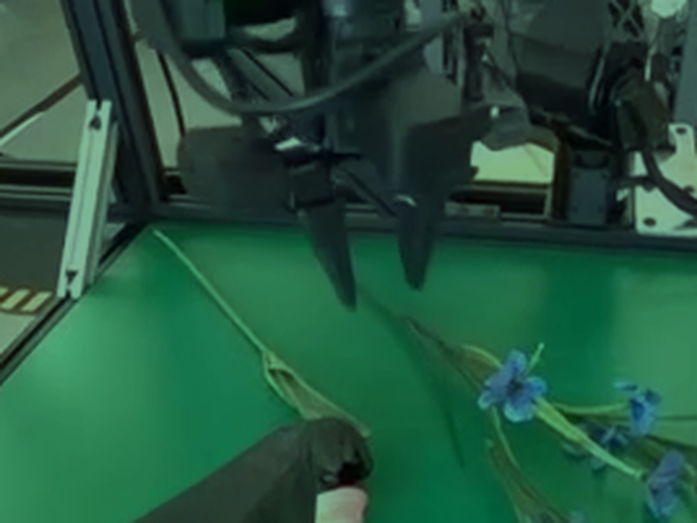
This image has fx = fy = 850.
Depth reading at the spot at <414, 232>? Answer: 0.474 m
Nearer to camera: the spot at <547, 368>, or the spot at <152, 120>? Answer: the spot at <547, 368>
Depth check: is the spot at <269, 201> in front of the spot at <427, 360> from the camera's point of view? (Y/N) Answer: Y
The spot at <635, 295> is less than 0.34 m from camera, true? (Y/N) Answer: N
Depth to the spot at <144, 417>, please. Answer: 0.516 m
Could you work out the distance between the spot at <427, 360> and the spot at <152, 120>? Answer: 0.322 m
